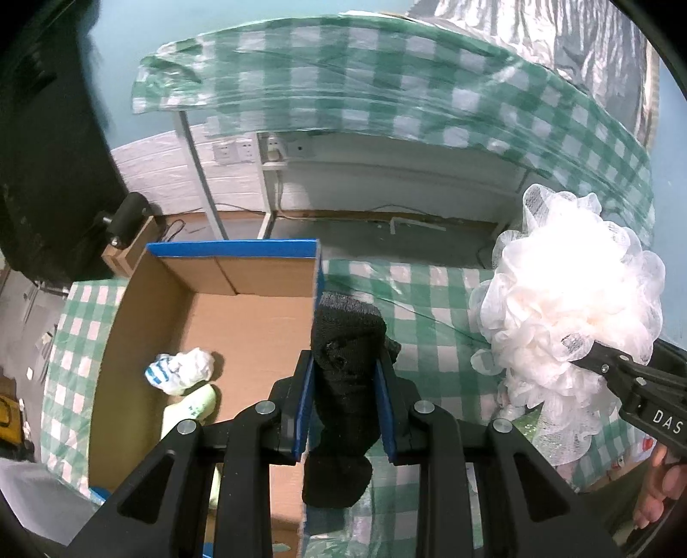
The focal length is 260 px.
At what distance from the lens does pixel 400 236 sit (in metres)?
0.932

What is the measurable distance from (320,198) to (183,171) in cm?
53.1

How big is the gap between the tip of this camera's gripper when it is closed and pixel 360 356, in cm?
2.3

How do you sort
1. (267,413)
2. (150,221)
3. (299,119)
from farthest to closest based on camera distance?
1. (150,221)
2. (299,119)
3. (267,413)

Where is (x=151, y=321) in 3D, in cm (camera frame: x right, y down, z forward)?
(-24.2, 4.1, 26.8)

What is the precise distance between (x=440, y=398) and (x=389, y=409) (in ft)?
0.817

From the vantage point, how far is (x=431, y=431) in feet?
0.219

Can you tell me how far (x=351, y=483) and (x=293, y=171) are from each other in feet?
2.846

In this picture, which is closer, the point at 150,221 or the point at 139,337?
the point at 139,337

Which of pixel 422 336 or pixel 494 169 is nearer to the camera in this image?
pixel 422 336

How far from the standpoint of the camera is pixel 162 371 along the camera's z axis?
0.783 ft

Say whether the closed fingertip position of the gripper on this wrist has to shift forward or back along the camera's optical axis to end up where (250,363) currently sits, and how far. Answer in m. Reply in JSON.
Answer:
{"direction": "forward", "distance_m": 0.167}

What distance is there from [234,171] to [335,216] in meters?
0.410

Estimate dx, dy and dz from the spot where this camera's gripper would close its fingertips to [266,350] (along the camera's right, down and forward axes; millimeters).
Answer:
(-93, 41, 177)

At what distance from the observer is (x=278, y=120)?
11.20 inches

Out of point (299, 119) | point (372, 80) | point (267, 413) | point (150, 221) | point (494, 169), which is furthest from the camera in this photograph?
point (150, 221)

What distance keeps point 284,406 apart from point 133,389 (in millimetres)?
277

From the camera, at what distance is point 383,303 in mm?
344

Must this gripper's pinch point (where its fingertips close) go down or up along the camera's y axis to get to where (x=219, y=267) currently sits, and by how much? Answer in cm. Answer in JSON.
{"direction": "up", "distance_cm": 6.1}

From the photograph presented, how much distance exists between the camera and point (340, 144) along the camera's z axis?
0.705m

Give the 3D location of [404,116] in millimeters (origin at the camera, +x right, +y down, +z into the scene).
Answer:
(78, -216, 273)

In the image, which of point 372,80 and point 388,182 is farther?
point 388,182

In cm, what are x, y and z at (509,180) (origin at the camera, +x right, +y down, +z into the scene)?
(58.6, -38.1, 73.4)

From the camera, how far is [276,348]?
0.309 m

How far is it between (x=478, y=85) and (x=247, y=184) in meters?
0.807

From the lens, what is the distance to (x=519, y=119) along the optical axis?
0.808 feet

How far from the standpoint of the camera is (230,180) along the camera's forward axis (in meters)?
0.822
